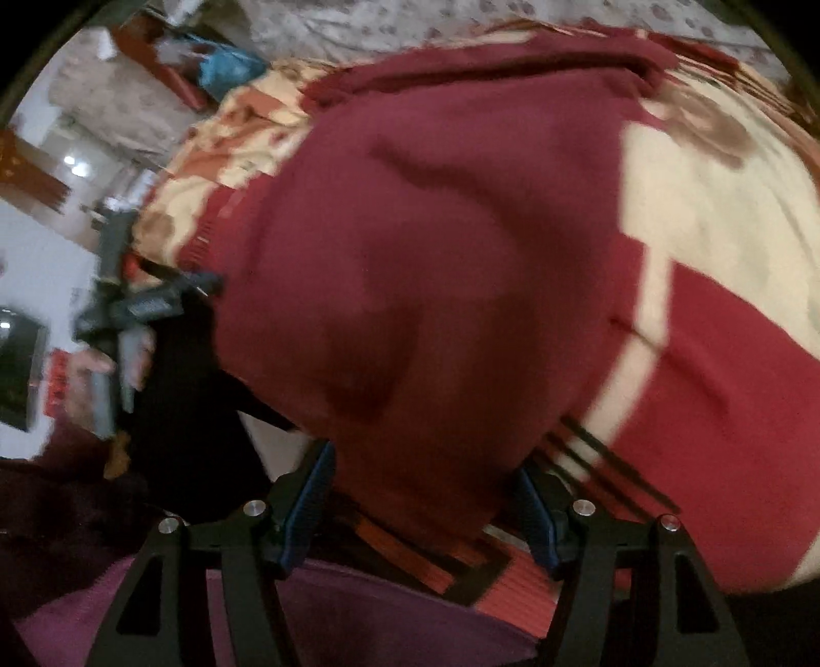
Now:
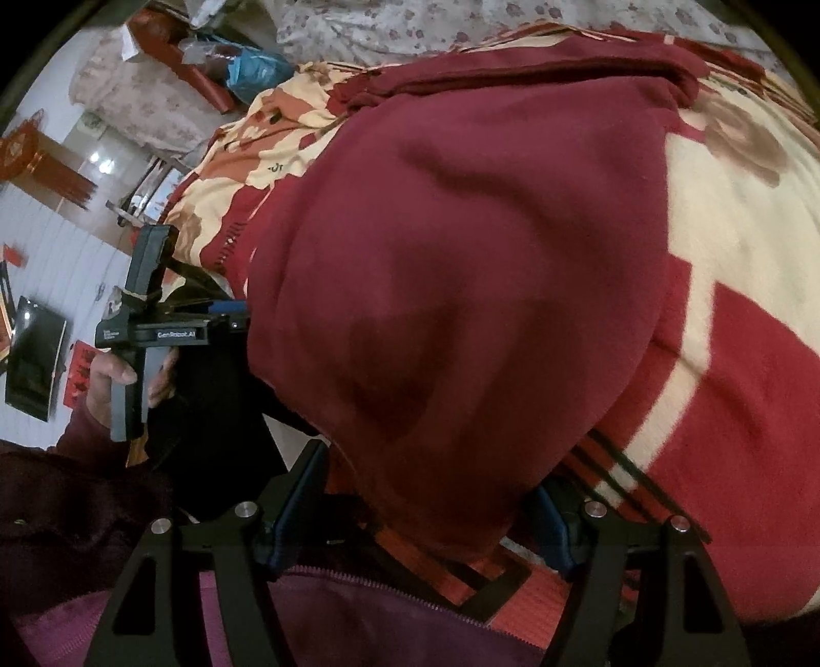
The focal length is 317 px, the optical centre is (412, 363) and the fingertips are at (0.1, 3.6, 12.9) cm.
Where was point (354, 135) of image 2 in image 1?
[324, 132]
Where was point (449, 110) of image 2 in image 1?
[417, 106]
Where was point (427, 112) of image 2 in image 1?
[396, 108]
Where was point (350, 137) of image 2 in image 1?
[321, 134]
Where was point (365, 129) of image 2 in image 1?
[335, 126]
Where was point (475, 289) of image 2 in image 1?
[440, 277]
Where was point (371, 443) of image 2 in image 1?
[348, 435]
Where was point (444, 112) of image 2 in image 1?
[413, 108]
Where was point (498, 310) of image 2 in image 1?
[464, 302]
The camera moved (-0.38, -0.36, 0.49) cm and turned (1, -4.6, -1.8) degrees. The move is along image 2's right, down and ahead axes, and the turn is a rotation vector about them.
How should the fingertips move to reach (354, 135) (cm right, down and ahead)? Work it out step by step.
Match in image 1: (324, 132)
Lens distortion: too large to triangulate
Depth ≈ 22.2 cm
Right of the camera ≈ -5.2 cm
Down from the camera ≈ -20.1 cm
From the fingertips = (right, down, depth) - fingertips = (-5.2, -20.1, 22.2) - (0.1, 3.6, 12.9) = (-5.3, -23.7, 9.3) cm
If I closed now, would that point be between the fingertips? no
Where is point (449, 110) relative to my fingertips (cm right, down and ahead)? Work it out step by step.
Match in image 1: (417, 106)
Lens distortion: too large to triangulate
Depth ≈ 17.9 cm
Right of the camera ≈ 2.7 cm
Down from the camera ≈ -18.9 cm
From the fingertips = (right, down, depth) - fingertips = (2.7, -18.9, 17.9) - (0.1, 3.6, 12.9) = (2.6, -22.5, 5.0) cm
If I closed now, would that point be between the fingertips? no
